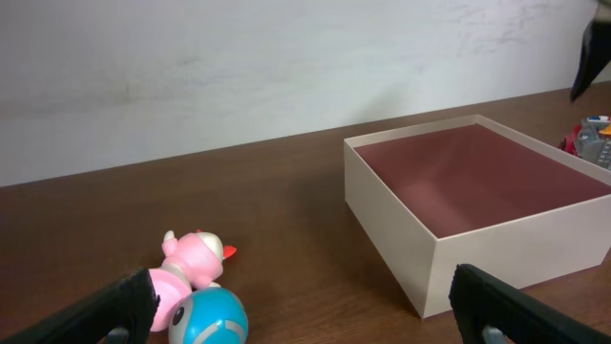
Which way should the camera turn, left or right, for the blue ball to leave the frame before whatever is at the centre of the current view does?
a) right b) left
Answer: a) right
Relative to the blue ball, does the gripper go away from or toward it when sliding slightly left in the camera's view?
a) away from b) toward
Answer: b) toward
